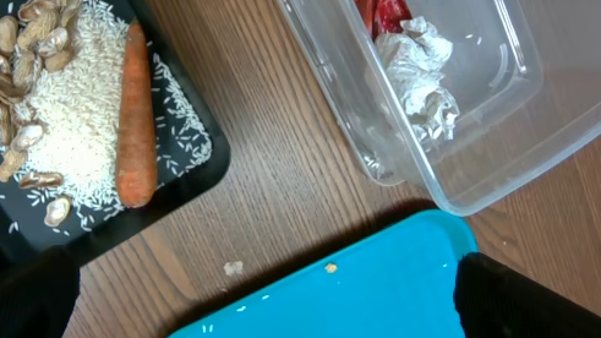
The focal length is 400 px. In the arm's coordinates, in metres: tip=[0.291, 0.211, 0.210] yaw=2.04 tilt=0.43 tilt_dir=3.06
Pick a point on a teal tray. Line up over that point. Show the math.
Teal tray: pixel (380, 303)
Where the gripper would land: (200, 146)
Error right in the picture: about 0.158 m
Error up in the picture: about -0.145 m
Picture right, in the arm's axes = (cos(yaw), sin(yaw)) = (cos(2.04), sin(2.04)) = (-0.452, 0.892)
Picture up, in the arm's axes = (-sin(yaw), cos(yaw)) = (-0.892, -0.452)
Move = error right * picture right + error up * picture up = 0.158 * (-0.452, 0.892) + (-0.145) * (-0.892, -0.452) = (0.058, 0.206) m
Target = tip + move = (0.291, 0.211) + (0.058, 0.206) = (0.349, 0.417) m
Length of the move = sqrt(0.058^2 + 0.206^2) = 0.214 m
Lined up before the move (within 0.02 m)? 0.214 >= 0.02, so no
